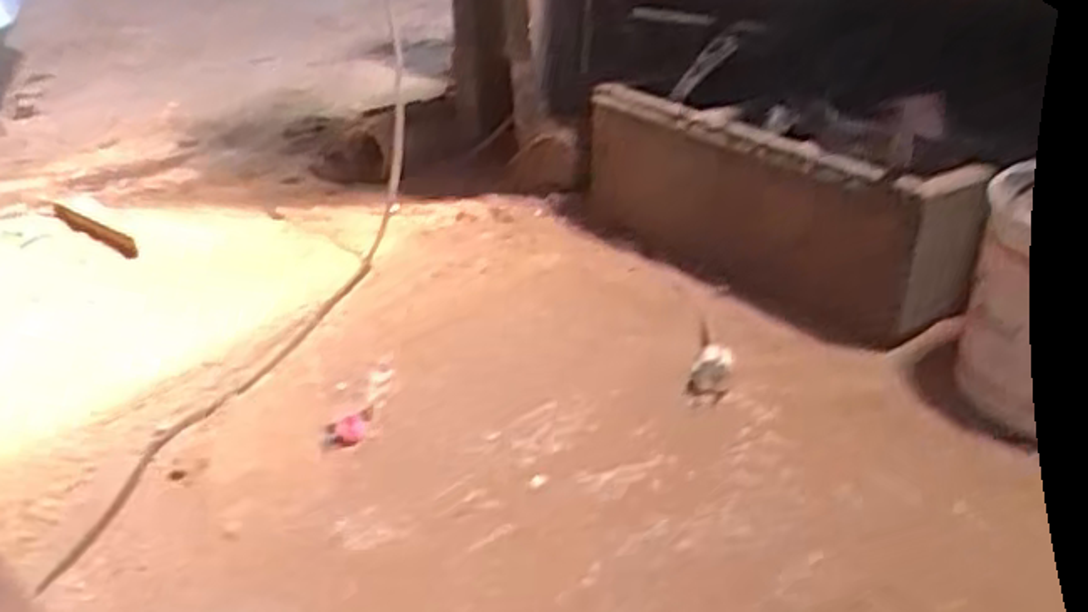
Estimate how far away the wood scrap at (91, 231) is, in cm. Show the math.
Endpoints: (52, 207), (138, 252)
Physical size ≈ 14.0 cm
Apparent size = √((138 - 52)² + (252 - 207)²) = 97 px
Focal length ≈ 1040 px
Depth = focal length · physical size / apparent size = 1040 · 14.0 / 97 = 150.1 cm
